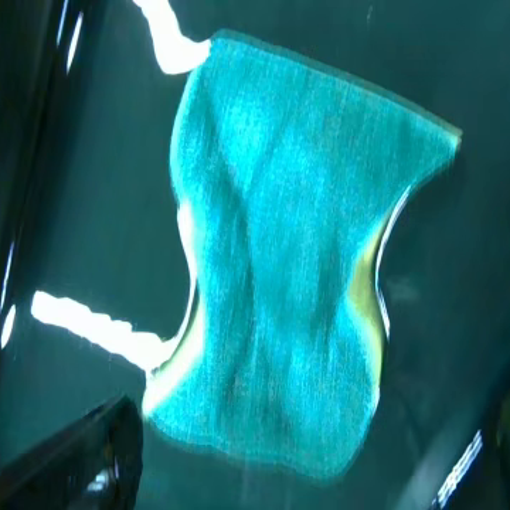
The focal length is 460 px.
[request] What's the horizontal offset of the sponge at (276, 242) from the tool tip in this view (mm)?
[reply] 10 mm left
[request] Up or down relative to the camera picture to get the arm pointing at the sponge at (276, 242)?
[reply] up
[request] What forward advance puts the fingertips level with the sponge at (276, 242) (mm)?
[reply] about 39 mm
